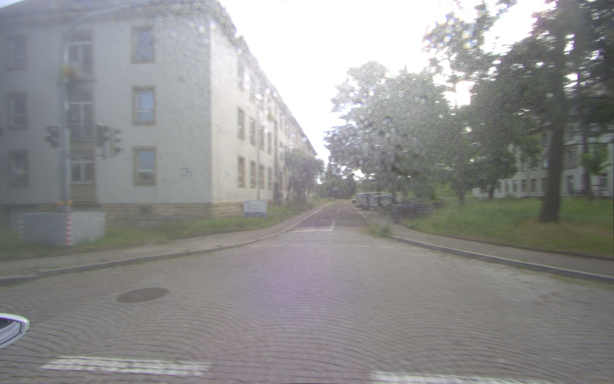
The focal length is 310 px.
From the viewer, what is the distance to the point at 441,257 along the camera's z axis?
26.5 ft

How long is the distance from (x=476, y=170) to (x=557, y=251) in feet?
163

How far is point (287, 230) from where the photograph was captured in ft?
48.2

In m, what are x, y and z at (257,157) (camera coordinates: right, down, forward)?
(-4.40, -3.43, 27.60)

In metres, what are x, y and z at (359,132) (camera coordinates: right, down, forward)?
(4.51, -5.36, 27.02)

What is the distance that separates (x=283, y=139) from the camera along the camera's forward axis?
39402mm

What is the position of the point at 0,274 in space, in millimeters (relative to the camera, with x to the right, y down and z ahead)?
(-6394, 1531, 6533)

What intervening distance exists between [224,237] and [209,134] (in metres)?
8.24

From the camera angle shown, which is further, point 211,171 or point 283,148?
point 283,148

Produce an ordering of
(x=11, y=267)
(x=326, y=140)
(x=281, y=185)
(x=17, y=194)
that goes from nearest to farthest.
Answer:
(x=11, y=267) → (x=17, y=194) → (x=326, y=140) → (x=281, y=185)

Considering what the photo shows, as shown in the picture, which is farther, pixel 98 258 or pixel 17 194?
pixel 17 194

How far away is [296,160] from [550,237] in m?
28.5

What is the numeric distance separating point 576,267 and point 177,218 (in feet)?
58.3

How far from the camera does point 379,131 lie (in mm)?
22884

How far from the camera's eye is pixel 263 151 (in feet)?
97.4

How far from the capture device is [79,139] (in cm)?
1907

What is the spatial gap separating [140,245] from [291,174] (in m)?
30.4

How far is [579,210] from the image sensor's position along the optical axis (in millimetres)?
16482

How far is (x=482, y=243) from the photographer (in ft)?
32.0

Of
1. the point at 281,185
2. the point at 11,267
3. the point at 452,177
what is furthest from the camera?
the point at 452,177

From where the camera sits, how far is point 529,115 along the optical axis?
1115 centimetres

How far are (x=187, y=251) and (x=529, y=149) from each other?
52.3m

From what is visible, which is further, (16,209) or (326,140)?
(326,140)
